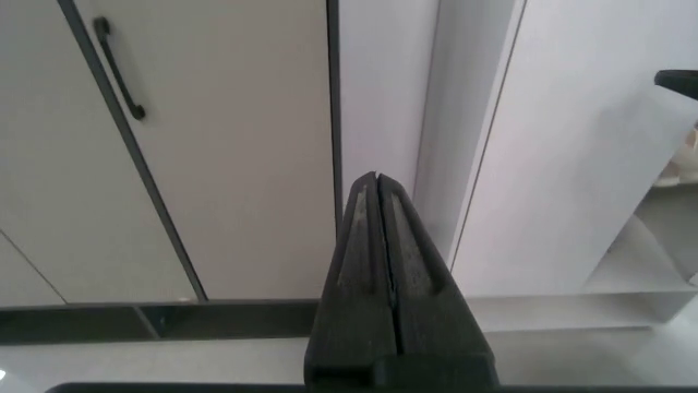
Is it the spot at pixel (64, 221) or the spot at pixel (644, 23) that's farther from the camera?
=> the spot at pixel (64, 221)
Answer this for the image: the spot at pixel (61, 213) closer to the camera than the spot at pixel (184, 349)? Answer yes or no.
=> yes
Tell me how far into the scene the spot at pixel (31, 331) sits, measured from the camera.
=> about 0.611 metres
For this image, determine the depth of the spot at pixel (359, 98).
=> about 0.548 metres
From the camera, how far is the spot at pixel (180, 330)?
=> about 0.626 metres
Please compute the straight-line distance between the spot at pixel (64, 221) and the spot at pixel (31, 331).
=> about 0.330 metres
how far the spot at pixel (359, 98) from the spot at pixel (184, 349)
=> about 0.524 metres
how far the spot at pixel (180, 330) from the spot at pixel (61, 213)
=> about 0.295 metres
